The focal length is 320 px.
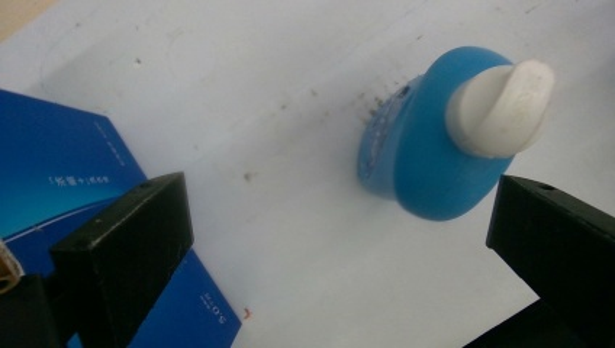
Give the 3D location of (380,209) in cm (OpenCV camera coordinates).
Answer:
(7.0, 3.4, 30.2)

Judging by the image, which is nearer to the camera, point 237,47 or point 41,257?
point 41,257

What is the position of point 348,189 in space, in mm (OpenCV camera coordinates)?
(39, 14, 303)

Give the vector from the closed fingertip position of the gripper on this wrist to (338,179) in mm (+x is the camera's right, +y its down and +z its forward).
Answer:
(20, -3, 189)

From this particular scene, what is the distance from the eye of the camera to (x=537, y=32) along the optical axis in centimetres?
29.1

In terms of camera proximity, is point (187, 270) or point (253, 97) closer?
point (187, 270)

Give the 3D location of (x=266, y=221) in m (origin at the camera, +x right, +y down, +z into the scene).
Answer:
(-0.040, 0.045, 0.306)

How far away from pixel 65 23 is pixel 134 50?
72 millimetres

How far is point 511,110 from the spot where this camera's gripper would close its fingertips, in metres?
0.067

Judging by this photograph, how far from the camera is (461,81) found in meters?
0.133

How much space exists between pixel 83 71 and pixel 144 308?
0.324 meters

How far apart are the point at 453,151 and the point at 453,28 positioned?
21.7 centimetres

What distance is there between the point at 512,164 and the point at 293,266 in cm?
23.1

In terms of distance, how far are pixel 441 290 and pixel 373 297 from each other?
0.218 ft

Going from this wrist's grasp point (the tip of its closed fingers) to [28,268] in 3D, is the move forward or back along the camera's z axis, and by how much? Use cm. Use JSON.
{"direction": "forward", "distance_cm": 3.9}

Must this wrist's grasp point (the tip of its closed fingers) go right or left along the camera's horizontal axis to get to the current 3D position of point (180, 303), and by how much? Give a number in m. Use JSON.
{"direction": "left", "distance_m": 0.109}

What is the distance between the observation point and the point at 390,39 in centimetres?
29.5

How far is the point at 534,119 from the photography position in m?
0.106

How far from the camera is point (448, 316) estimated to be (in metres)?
0.305

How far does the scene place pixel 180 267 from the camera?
27.5 cm

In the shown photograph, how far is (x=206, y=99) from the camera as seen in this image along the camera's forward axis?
0.995 ft

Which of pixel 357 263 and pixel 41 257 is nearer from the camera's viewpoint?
pixel 41 257

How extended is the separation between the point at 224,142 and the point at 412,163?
206 mm

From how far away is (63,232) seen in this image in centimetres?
18.2

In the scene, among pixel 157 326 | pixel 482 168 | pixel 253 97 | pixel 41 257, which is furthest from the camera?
pixel 253 97

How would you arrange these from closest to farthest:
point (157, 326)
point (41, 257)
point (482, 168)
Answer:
point (482, 168) → point (41, 257) → point (157, 326)

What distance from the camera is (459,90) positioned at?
123mm
